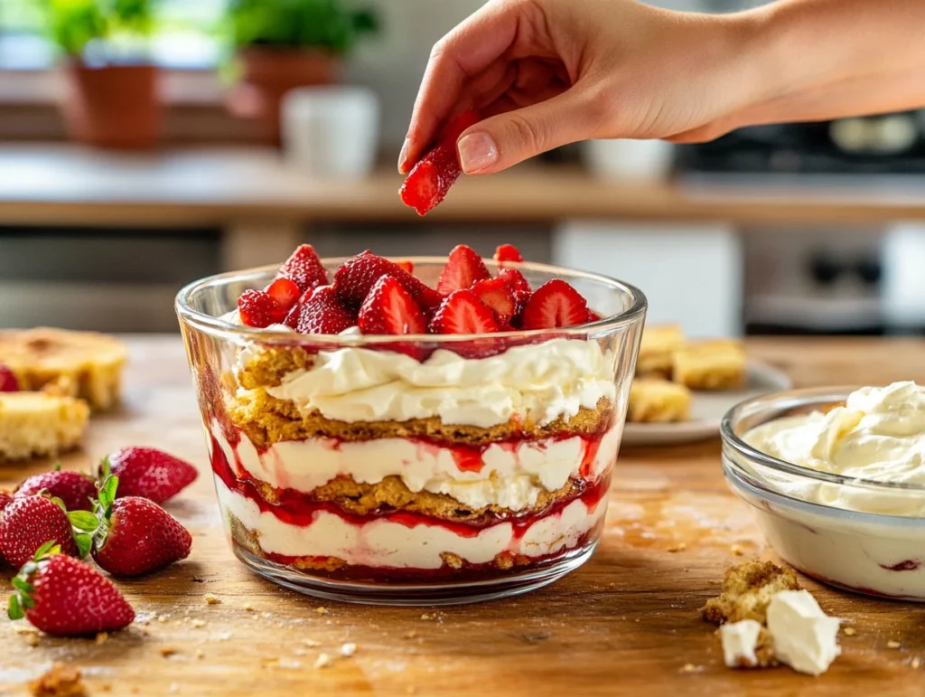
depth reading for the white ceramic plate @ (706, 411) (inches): 42.5
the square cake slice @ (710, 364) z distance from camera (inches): 44.0
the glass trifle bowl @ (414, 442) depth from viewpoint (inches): 31.6
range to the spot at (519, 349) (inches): 31.6
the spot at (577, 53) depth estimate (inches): 37.6
